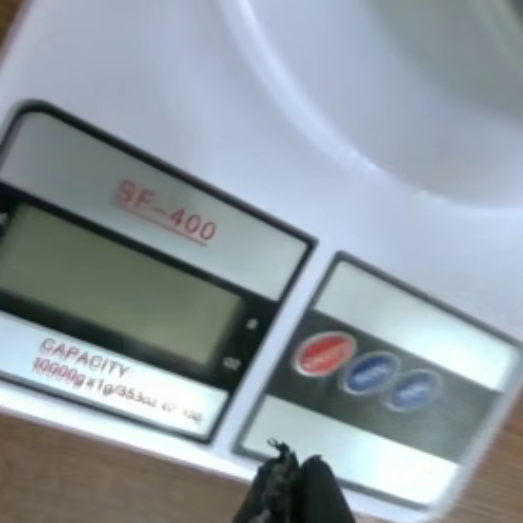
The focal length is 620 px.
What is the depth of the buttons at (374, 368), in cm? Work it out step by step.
Real size ≈ 1.4 cm
Endpoints: (350, 393), (389, 354)
Size in the image = √((389 − 350)² + (393 − 354)²) = 55 px
Depth = focal length × real size / size in the image = 620 × 1.4 / 55 = 15.8 cm
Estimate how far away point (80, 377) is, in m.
0.13
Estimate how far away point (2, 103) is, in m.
0.12
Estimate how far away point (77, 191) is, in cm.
12.4
